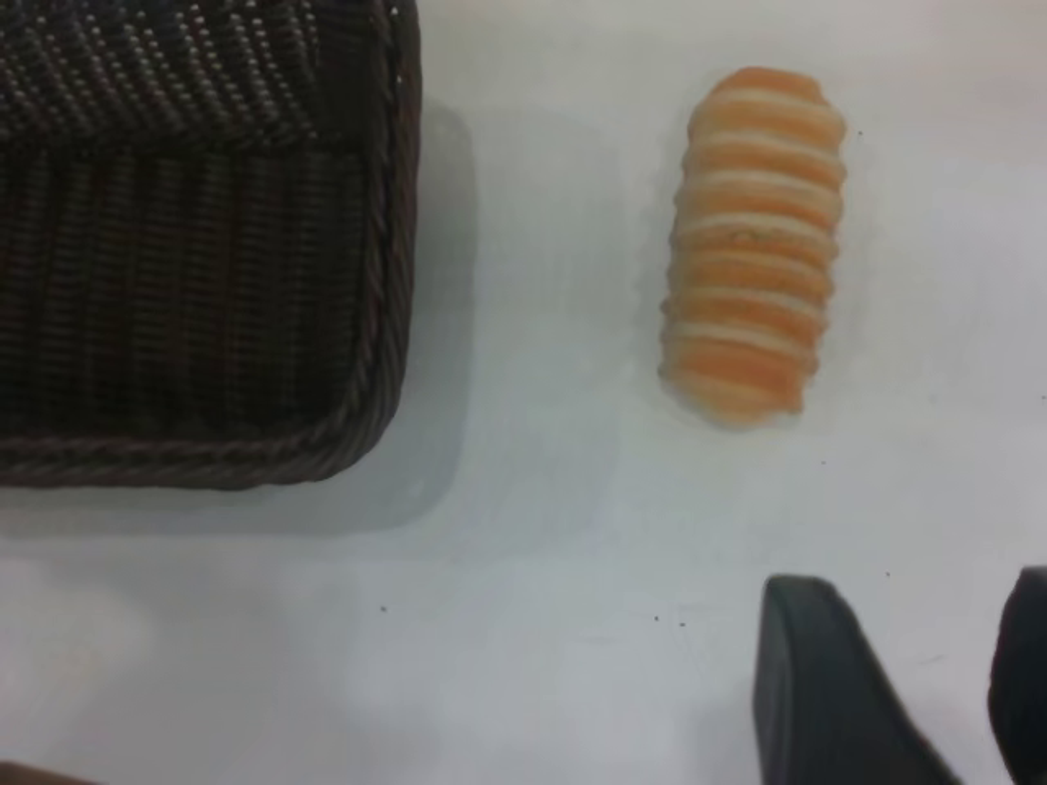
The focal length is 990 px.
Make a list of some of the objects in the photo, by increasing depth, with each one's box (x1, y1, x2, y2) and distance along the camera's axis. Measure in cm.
1. striped bread roll: [663, 69, 846, 425], 37.5 cm
2. dark brown wicker basket: [0, 0, 420, 489], 43.7 cm

